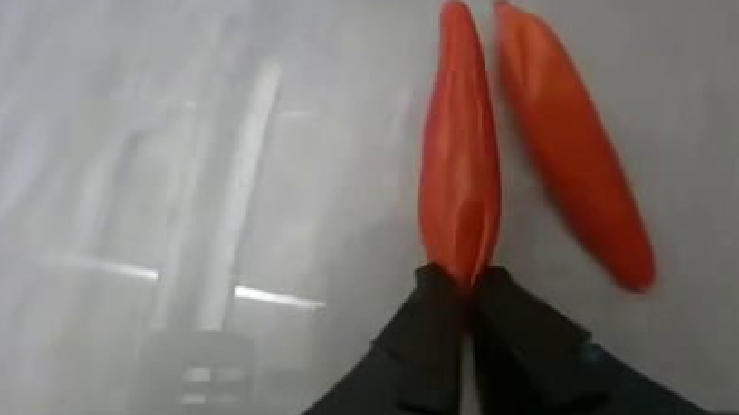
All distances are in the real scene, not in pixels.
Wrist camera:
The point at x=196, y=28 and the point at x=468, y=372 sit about 8.1 centimeters from each other.
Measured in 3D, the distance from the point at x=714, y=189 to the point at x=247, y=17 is 9.4 centimeters.
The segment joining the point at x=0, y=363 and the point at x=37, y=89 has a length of 5.0 centimeters.
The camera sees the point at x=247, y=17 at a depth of 11.4 centimeters.
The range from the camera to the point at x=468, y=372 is 9.6 centimeters.
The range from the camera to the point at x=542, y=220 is 10.7 centimeters.
